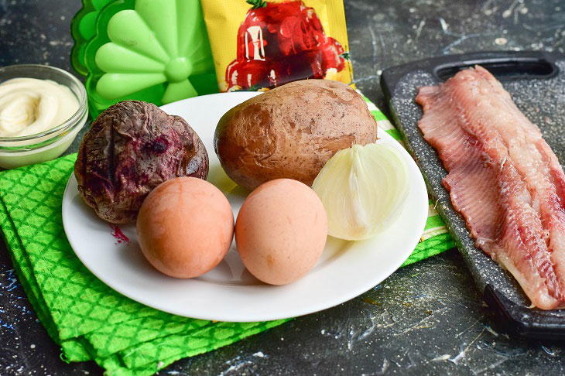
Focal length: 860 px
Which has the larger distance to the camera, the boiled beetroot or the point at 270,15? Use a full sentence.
Out of the boiled beetroot and the point at 270,15, the one further from the camera is the point at 270,15.
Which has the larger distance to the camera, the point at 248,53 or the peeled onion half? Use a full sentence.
Out of the point at 248,53 and the peeled onion half, the one further from the camera is the point at 248,53.
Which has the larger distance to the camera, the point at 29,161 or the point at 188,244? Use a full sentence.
Out of the point at 29,161 and the point at 188,244, the one further from the camera is the point at 29,161.
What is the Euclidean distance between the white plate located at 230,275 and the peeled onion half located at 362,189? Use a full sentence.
The straight-line distance between the white plate located at 230,275 and the peeled onion half located at 362,189 is 0.083m.
